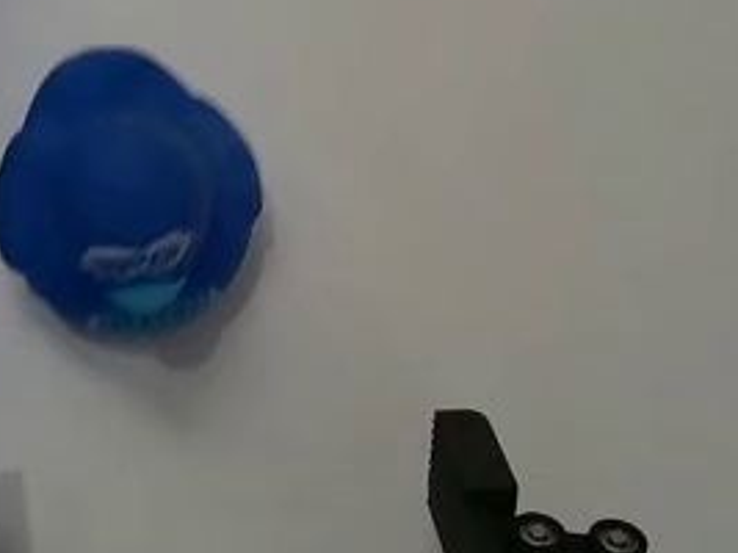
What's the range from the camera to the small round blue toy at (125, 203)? 16.1 cm
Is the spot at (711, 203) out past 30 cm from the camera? No
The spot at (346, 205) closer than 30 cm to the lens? Yes
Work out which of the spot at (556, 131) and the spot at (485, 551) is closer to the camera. The spot at (485, 551)
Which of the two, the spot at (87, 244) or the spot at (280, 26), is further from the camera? The spot at (280, 26)
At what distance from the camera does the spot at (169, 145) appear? 16.7 cm
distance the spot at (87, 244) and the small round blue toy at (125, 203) 0.9 cm
